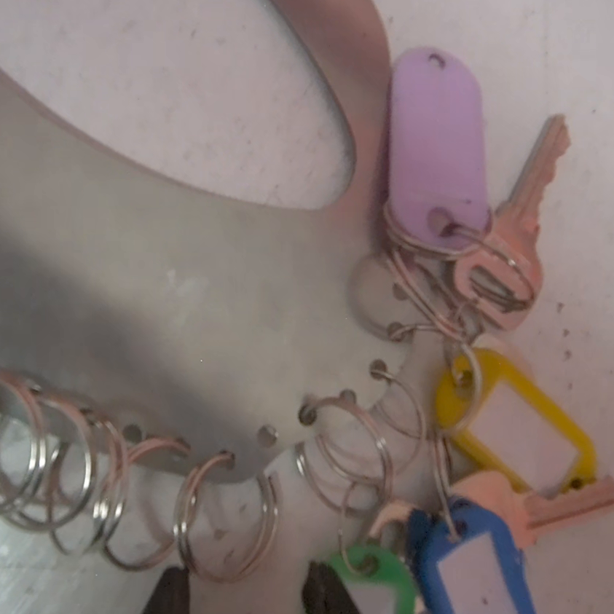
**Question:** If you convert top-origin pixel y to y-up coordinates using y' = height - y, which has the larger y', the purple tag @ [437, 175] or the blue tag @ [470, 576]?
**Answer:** The purple tag.

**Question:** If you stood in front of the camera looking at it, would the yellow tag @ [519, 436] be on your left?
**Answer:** Yes.

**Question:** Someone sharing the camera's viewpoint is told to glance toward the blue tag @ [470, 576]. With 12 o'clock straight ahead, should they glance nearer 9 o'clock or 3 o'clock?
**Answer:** 3 o'clock.

